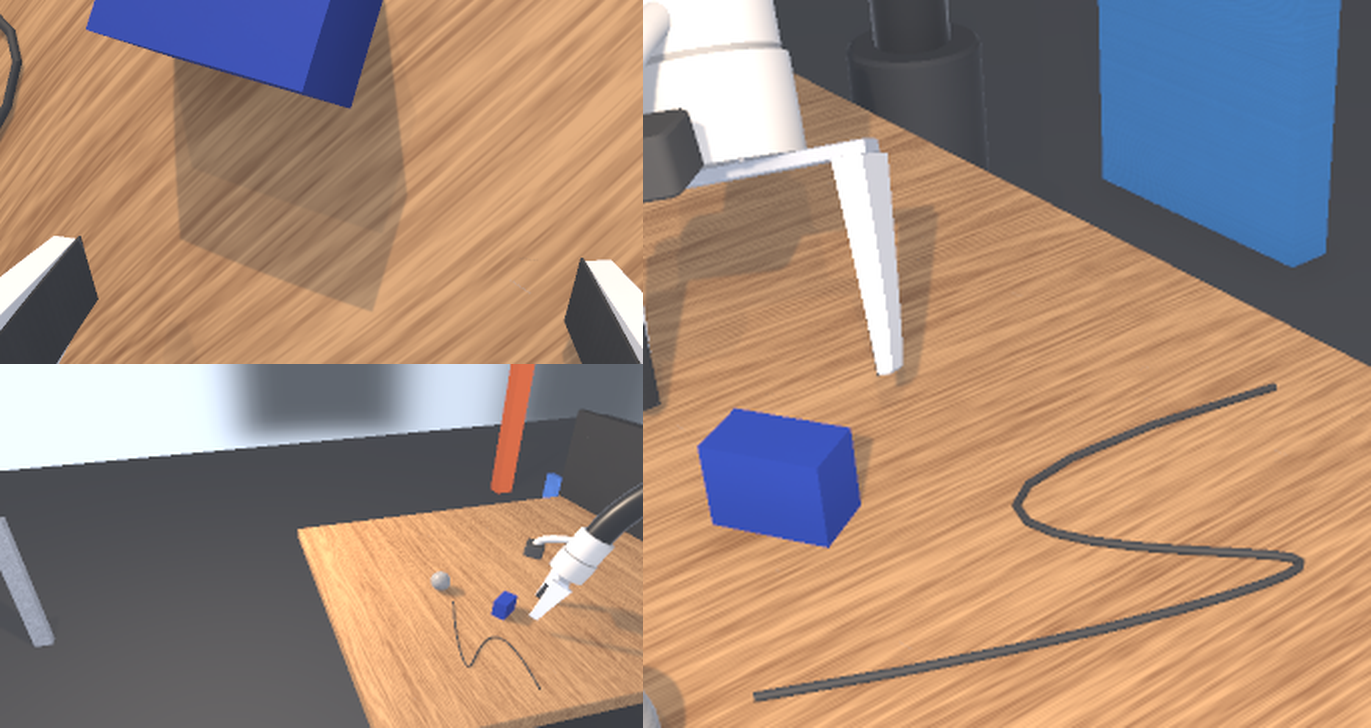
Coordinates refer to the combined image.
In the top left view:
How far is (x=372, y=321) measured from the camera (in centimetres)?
12.4

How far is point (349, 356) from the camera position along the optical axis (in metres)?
0.13

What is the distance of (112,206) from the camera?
14.3cm

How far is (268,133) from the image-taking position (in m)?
0.13

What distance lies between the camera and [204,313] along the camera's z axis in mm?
136

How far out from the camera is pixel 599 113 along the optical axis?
0.11 m

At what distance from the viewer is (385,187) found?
0.12 m

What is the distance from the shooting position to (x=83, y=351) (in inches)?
5.89

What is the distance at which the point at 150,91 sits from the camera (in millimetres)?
137
